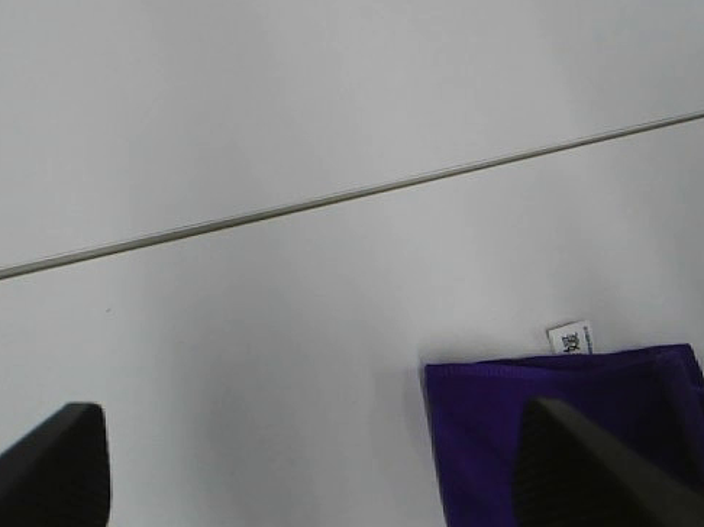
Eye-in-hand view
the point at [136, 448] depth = 364 millimeters
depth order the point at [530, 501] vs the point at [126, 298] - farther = The point at [126, 298]
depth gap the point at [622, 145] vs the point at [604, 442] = 364 millimeters
